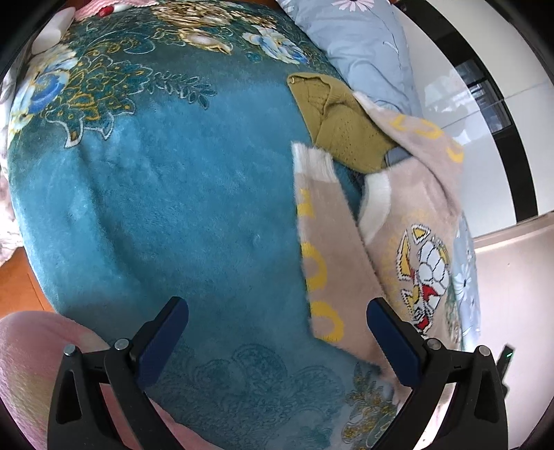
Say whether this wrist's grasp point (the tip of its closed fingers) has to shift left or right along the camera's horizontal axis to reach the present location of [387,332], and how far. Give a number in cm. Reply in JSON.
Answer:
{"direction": "right", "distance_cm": 5.1}

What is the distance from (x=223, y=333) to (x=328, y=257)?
142 mm

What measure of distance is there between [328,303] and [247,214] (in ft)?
0.424

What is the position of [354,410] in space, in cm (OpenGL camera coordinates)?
(11.3, -24.8, -21.4)

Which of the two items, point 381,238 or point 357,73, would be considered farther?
point 357,73

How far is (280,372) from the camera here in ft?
0.591

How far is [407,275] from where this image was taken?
0.257 meters

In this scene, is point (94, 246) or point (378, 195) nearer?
point (94, 246)

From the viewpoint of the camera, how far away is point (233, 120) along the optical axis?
233 millimetres

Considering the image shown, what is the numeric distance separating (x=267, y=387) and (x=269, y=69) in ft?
1.590

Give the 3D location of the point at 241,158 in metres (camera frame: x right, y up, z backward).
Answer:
(-0.038, 0.088, -0.225)

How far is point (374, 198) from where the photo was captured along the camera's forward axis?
10.94 inches

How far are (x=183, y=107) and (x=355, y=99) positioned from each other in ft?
1.018

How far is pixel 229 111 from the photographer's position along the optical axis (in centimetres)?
23.3

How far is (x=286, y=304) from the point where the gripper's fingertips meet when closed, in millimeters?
85

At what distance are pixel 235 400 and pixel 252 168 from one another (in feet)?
0.783

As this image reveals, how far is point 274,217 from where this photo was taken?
0.228 meters

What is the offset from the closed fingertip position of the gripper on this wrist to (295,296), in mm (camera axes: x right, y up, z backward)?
(21, -28, -85)

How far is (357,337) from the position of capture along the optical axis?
220 mm

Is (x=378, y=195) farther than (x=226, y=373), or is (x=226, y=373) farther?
(x=378, y=195)

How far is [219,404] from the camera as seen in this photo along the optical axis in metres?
0.139

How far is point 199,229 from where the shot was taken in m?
0.180

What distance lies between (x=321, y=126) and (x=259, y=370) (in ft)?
1.160

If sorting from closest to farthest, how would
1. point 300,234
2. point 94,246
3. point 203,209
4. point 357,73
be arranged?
1. point 94,246
2. point 203,209
3. point 300,234
4. point 357,73

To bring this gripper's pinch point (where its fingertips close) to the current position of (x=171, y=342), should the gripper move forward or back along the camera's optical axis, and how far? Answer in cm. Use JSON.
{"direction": "back", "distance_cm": 4.9}

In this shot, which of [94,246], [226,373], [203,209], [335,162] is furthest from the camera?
[335,162]

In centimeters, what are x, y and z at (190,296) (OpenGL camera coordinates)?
(-6.9, -4.8, -15.9)
